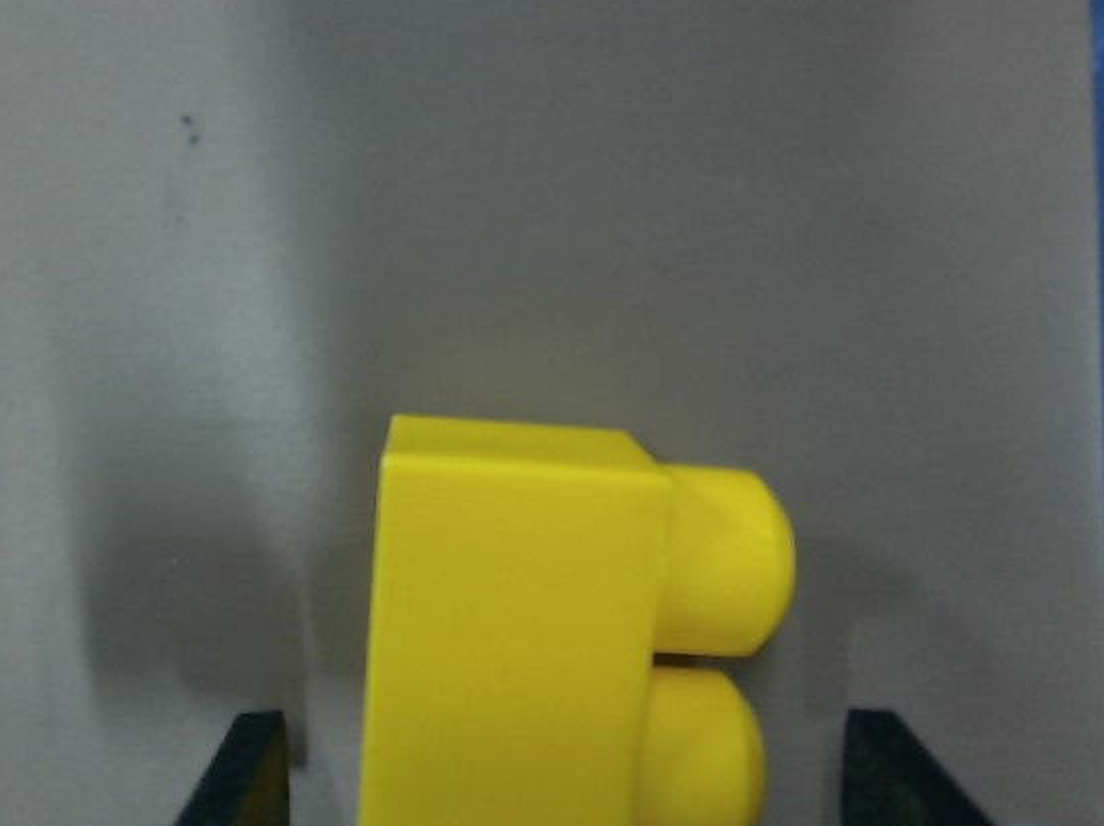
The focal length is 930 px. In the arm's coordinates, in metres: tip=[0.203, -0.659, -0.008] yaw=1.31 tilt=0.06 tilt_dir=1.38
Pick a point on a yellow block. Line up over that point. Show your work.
Yellow block: at (545, 559)
Spot straight below the gripper: (572, 727)
Gap right in the image ≈ -0.007 m
Gap up in the image ≈ 0.039 m
Image right, in the arm's axes = (cos(yaw), sin(yaw)) = (cos(1.31), sin(1.31)) = (0.258, 0.966)
Image up, in the arm's axes = (-sin(yaw), cos(yaw)) = (-0.966, 0.258)
Move = gap right · image right + gap up · image up = -0.007 · (0.258, 0.966) + 0.039 · (-0.966, 0.258) = (-0.039, 0.003) m
New position = tip + move = (0.203, -0.659) + (-0.039, 0.003) = (0.164, -0.656) m
Distance to move = √((-0.039)² + 0.003²) = 0.039 m
Lined up before moving (within 0.02 m)? 0.039 ≥ 0.02, so no
